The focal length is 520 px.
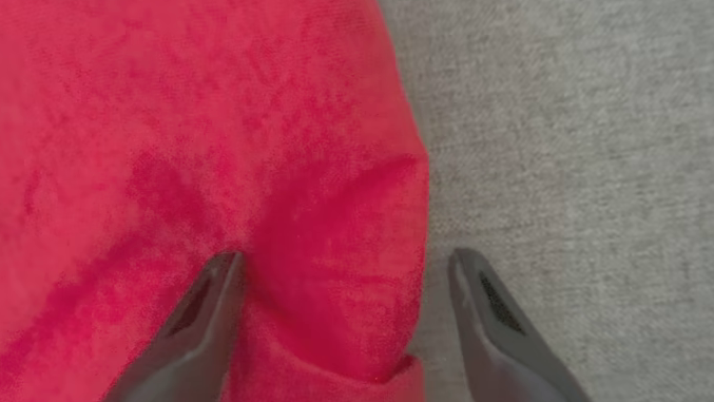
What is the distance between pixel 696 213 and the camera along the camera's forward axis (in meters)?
0.097

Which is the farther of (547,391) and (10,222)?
(10,222)

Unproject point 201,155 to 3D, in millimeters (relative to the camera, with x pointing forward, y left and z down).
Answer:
(115, 34, -10)

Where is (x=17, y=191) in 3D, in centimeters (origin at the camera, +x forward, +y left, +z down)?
(12.1, 7.9, -0.2)

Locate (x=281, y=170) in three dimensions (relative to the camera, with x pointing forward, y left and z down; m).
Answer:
(0.112, 0.016, -0.006)

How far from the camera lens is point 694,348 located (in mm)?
96

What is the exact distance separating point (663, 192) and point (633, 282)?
18 millimetres

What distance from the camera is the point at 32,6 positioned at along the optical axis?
121mm

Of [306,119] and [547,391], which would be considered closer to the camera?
[547,391]

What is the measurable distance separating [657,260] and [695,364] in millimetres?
22

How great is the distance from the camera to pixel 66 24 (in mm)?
121

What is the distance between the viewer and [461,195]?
0.105m

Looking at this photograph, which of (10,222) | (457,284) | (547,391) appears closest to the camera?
(547,391)

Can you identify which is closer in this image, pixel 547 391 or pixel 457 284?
pixel 547 391

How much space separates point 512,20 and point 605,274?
0.054 metres

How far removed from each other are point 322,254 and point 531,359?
0.149ft

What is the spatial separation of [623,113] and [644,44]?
0.044ft

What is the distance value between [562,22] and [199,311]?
89 mm

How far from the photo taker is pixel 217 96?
11.6cm

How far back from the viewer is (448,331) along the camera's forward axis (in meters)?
0.105

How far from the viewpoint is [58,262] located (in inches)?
4.61

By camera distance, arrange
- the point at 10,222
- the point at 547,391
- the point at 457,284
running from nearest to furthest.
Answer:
the point at 547,391
the point at 457,284
the point at 10,222

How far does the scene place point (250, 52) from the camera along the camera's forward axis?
0.375ft
